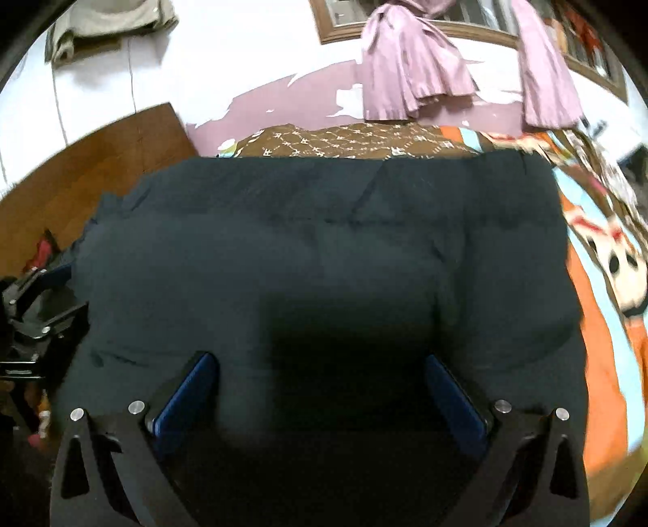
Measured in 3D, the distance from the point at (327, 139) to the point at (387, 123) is 32.0 cm.
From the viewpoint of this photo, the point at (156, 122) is 86.8 cm away.
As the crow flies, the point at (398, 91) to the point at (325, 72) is 34.4 cm.
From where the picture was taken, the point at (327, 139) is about 79.3 cm away.
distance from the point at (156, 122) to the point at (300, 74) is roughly 76.4 cm
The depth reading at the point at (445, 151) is 39.2 cm.
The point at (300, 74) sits 83.1 cm from the camera.
